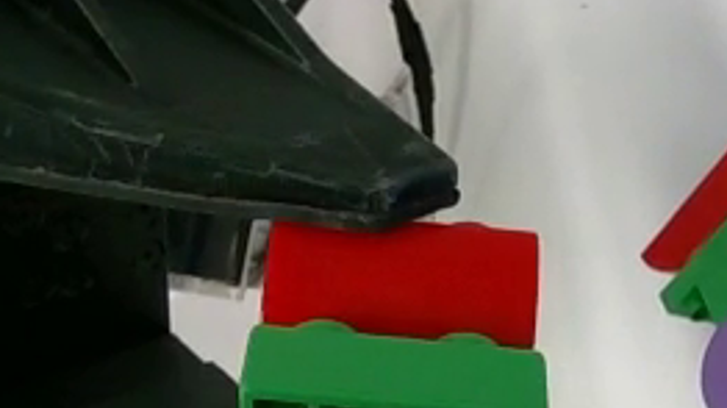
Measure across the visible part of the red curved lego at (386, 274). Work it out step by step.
Real size ≈ 3.1 cm
Edge pixels: (268, 263), (536, 289)
Apparent size = √((536 − 268)² + (289 − 263)²) = 269 px
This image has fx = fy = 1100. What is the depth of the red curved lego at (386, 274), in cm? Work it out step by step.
Distance = focal length × real size ÷ apparent size = 1100 × 3.1 ÷ 269 = 12.7 cm
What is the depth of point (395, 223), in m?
0.13
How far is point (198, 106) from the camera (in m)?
0.13
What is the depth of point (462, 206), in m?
0.58
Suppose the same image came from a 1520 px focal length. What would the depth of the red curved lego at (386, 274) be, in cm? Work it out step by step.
Distance = focal length × real size ÷ apparent size = 1520 × 3.1 ÷ 269 = 17.5 cm
